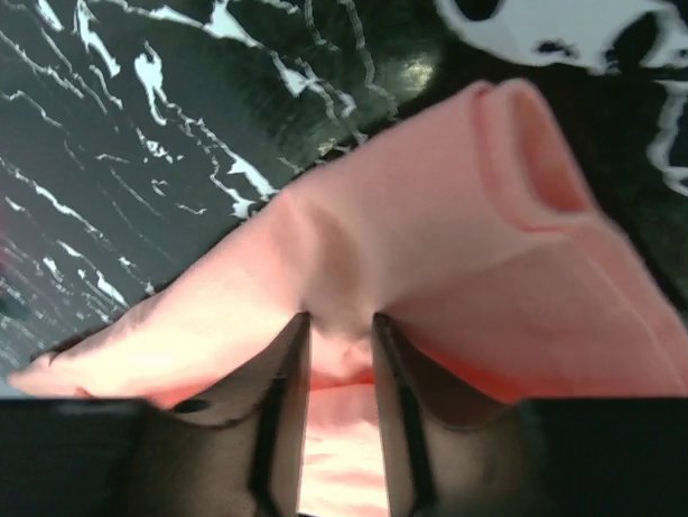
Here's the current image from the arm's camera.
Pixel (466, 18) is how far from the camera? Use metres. 0.079 metres
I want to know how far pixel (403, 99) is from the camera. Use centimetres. 9.4 centimetres
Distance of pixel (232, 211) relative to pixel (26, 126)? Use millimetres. 94 millimetres
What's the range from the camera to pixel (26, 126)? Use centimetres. 16.8 centimetres
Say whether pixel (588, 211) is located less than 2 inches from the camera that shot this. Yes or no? No
